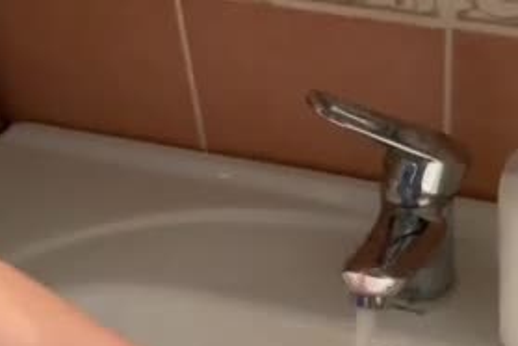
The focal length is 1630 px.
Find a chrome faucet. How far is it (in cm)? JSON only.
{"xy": [403, 207], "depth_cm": 100.6}
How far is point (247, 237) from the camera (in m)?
1.139
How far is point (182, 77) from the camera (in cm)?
112.3
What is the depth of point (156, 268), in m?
1.122
